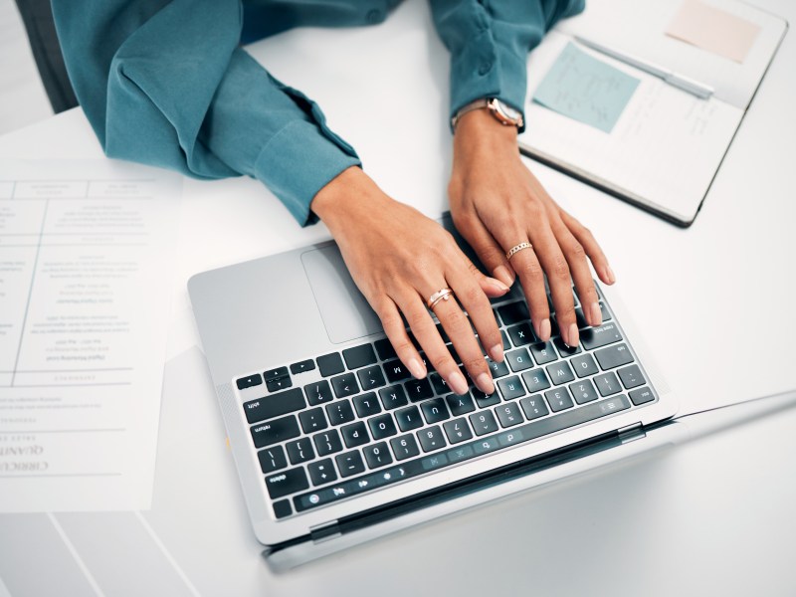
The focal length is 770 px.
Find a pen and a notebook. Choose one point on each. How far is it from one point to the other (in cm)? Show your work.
Pen: at (654, 70), depth ≈ 69.0 cm
Notebook: at (395, 423), depth ≈ 52.7 cm
Offset in the image plane ≈ 37.0 cm
Depth offset = 69.0 − 52.7 = 16.3 cm
Total distance = √(offset in the image plane² + depth offset²) = √(37.0² + 16.3²) = 40.4 cm
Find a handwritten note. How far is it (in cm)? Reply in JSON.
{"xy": [585, 89], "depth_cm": 68.1}
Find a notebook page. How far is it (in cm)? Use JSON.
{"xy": [639, 139], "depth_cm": 65.7}
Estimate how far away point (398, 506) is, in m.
0.516
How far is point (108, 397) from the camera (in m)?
0.545
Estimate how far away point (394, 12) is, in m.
0.728
